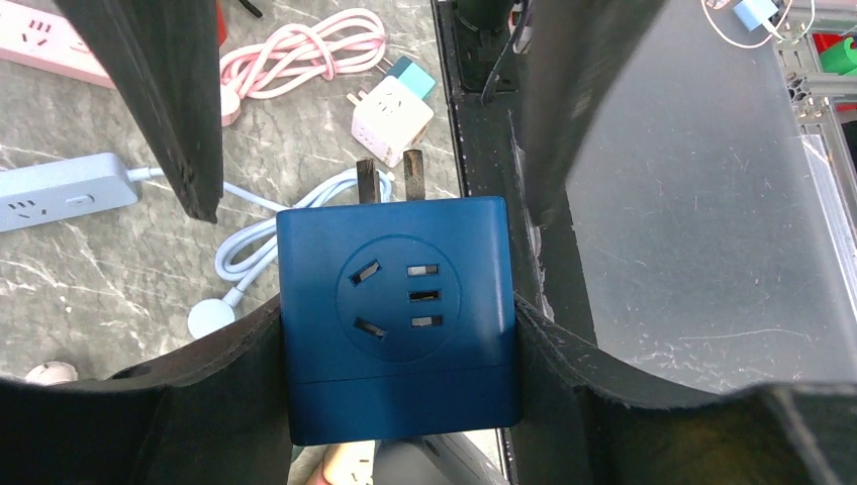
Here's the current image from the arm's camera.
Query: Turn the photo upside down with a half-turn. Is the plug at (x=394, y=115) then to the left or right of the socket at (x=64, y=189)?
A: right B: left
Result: B
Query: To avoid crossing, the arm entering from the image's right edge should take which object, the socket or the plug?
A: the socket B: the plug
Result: B
